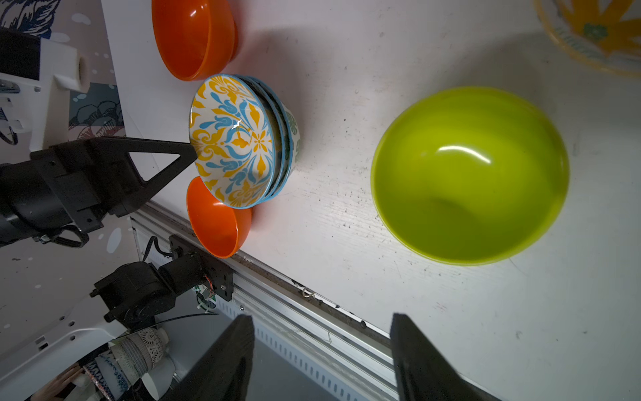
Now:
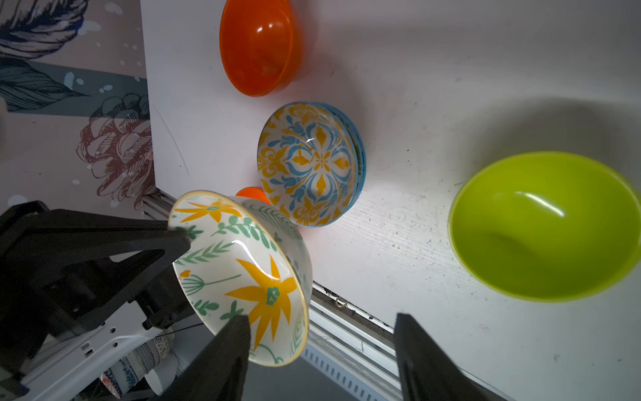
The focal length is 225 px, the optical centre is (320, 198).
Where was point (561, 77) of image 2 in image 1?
[482, 13]
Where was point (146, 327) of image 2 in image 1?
[108, 320]
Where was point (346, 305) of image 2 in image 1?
[312, 295]
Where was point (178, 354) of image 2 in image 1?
[173, 358]
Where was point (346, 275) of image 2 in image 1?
[305, 262]
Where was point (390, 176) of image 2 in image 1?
[332, 150]
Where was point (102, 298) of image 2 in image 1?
moved
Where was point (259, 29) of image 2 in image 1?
[193, 13]
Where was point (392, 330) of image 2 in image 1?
[357, 318]
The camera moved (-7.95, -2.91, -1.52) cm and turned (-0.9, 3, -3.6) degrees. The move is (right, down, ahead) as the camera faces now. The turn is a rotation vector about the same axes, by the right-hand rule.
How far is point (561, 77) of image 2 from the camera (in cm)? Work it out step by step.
In image 1: (482, 13)
Lens distortion: small, but non-square pixels can throw off triangulation
Depth by eye ≈ 18.3 cm
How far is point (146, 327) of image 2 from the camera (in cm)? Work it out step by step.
In image 1: (108, 320)
Lens distortion: small, but non-square pixels can throw off triangulation
Depth by eye ≈ 32.2 cm
